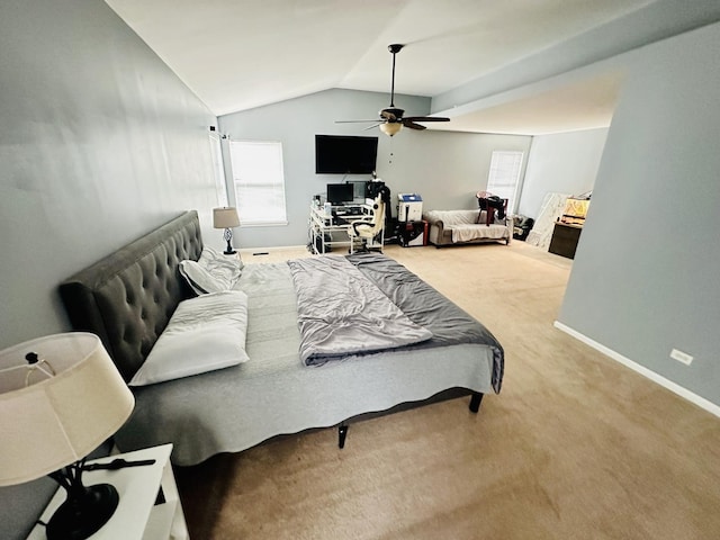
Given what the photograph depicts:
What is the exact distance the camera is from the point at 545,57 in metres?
3.23

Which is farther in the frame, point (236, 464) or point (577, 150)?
point (577, 150)

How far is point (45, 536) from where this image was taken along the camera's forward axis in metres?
0.78

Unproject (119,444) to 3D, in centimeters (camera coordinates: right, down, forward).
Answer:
(-108, 79, 131)

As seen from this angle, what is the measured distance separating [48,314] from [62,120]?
74cm

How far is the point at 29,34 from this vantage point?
987mm

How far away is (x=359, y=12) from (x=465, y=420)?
2.96m

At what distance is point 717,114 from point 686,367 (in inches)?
70.9

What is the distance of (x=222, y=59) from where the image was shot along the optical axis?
7.59 feet

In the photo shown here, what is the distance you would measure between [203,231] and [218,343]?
2.18 m

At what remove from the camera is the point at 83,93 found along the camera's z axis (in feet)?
4.13

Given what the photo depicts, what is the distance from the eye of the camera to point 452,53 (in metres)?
3.40

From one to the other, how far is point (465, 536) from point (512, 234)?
644 centimetres

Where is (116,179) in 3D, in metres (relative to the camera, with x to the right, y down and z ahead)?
(-1.24, -0.46, 1.48)

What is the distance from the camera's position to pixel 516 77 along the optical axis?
3621mm

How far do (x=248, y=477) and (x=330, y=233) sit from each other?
423 cm

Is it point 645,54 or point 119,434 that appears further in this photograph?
point 645,54

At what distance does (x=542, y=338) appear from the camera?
9.64 ft

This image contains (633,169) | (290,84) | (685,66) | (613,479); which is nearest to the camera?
(613,479)

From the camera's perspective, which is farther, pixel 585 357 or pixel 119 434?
pixel 585 357

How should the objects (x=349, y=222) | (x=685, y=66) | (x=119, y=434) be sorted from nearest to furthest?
(x=119, y=434)
(x=685, y=66)
(x=349, y=222)

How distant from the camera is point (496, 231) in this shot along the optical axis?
618 cm

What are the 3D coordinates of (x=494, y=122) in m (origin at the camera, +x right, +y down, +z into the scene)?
(2.23, -2.45, 4.83)
